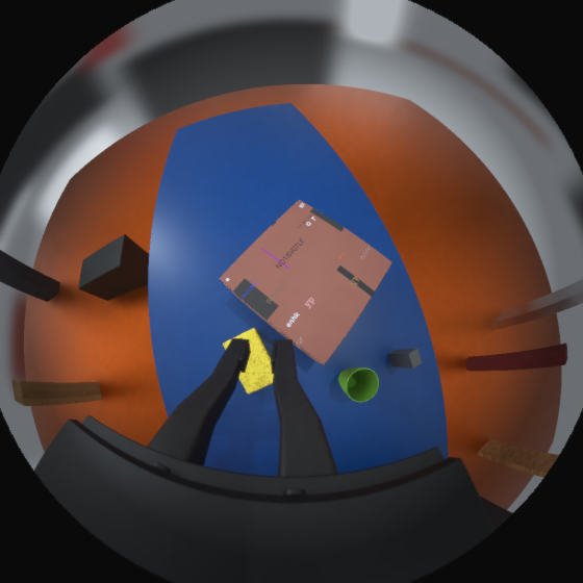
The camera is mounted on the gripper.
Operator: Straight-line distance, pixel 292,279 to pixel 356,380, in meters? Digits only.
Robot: 0.22
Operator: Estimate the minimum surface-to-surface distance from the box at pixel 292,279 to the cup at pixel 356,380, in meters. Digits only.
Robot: 0.05
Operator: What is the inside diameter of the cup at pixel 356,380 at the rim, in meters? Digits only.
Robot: 0.05
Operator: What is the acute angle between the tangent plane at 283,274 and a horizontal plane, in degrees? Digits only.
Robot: 0
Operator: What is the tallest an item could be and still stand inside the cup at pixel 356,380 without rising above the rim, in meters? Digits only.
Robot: 0.07
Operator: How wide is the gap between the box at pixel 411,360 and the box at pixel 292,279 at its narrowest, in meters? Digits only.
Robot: 0.11
